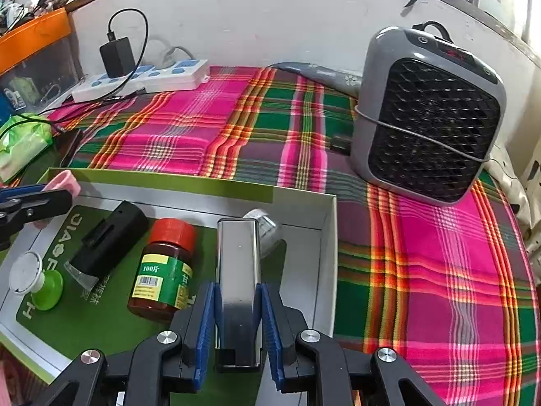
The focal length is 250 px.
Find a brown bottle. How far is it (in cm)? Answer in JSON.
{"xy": [159, 293], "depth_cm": 11.8}
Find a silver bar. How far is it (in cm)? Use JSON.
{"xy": [237, 311], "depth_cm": 11.2}
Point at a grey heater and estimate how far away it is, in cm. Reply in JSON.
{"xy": [430, 108], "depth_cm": 11.6}
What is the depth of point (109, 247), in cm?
15.0
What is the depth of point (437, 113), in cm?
11.5
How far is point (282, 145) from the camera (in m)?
0.222
